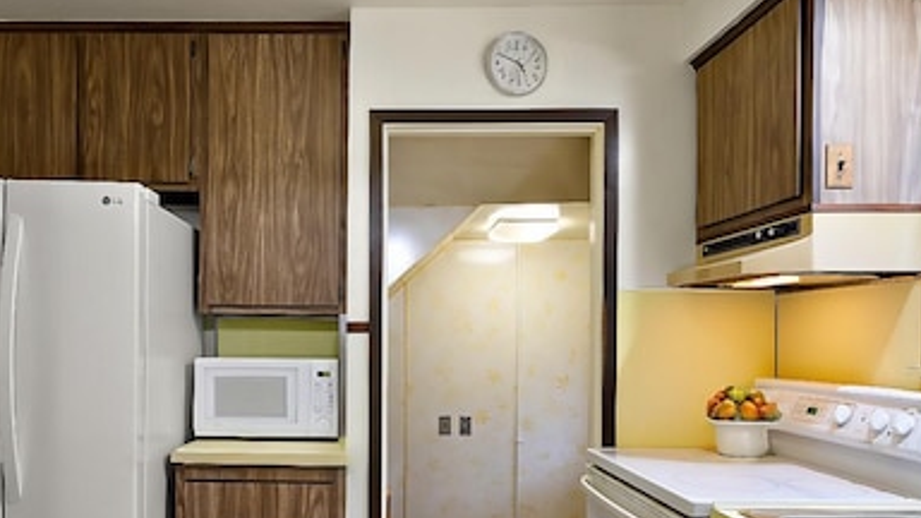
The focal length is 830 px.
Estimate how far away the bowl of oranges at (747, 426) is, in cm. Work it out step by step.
Edges: (706, 416), (780, 416)
Real size ~ 23.5 cm
Apparent size = 780 - 706 = 74 px
Distance = focal length * real size / apparent size = 830 * 23.5 / 74 = 263.6 cm
